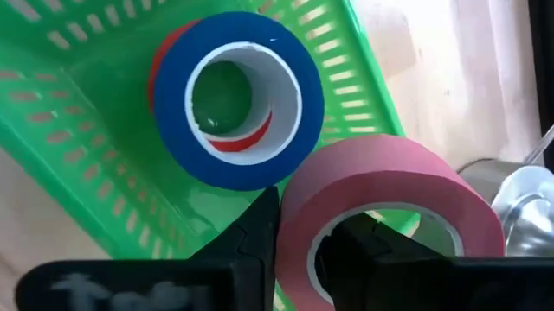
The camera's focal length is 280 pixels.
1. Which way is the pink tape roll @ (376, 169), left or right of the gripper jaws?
Should be right.
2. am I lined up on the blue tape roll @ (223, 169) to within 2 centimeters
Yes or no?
no
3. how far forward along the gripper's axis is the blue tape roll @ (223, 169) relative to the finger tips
Estimated 0.009 meters.
